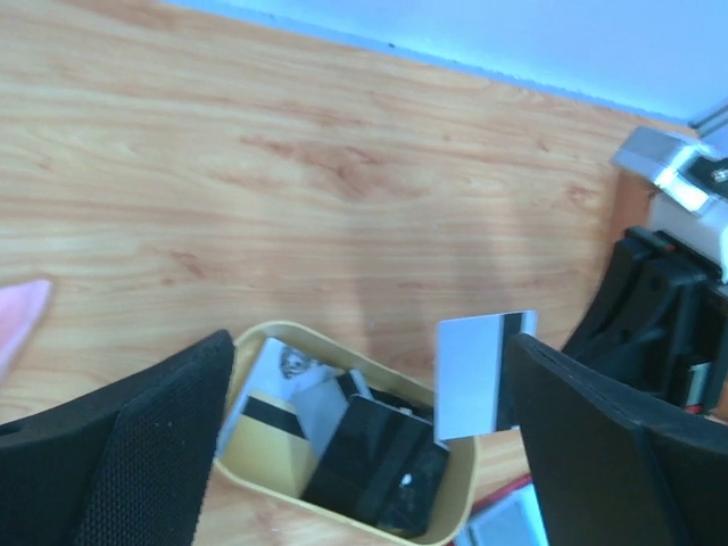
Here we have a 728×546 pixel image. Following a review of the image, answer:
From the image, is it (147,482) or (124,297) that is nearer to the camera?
(147,482)

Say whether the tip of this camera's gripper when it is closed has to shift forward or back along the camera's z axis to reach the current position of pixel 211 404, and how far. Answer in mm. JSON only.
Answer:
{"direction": "back", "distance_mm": 20}

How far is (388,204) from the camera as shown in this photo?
450 mm

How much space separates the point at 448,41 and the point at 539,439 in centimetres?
53.0

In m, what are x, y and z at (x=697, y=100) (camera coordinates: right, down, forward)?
(0.536, -0.277, 0.773)

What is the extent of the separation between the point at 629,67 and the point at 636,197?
0.210m

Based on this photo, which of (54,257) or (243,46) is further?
(243,46)

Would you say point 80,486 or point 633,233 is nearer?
point 80,486

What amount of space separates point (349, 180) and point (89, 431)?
0.383 m

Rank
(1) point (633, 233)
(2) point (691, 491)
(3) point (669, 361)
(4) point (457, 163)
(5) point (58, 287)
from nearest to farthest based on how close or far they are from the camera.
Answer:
(2) point (691, 491) → (3) point (669, 361) → (1) point (633, 233) → (5) point (58, 287) → (4) point (457, 163)

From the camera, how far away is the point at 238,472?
296mm

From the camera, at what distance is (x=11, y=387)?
0.278 m

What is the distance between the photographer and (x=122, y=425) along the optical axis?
8.4 cm

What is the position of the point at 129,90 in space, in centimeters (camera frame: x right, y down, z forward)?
(-18.0, -14.0, 37.8)

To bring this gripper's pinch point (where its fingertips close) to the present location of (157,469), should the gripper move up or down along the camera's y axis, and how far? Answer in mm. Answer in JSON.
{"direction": "down", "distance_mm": 19}

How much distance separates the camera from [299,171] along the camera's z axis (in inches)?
16.55

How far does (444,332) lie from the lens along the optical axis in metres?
0.263

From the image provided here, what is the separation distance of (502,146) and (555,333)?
220mm

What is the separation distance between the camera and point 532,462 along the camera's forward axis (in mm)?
125

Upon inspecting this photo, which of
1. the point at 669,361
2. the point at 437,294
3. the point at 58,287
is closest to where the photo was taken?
the point at 669,361

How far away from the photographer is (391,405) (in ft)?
1.178

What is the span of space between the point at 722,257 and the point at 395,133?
31.9 cm

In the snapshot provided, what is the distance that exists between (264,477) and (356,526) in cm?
6.6

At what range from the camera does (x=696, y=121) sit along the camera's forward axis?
2.725ft

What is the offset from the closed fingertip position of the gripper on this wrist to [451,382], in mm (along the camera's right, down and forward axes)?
(47, 42, 125)

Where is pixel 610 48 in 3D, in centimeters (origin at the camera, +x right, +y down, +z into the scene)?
(31.3, -28.6, 61.6)

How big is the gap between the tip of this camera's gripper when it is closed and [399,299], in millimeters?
270
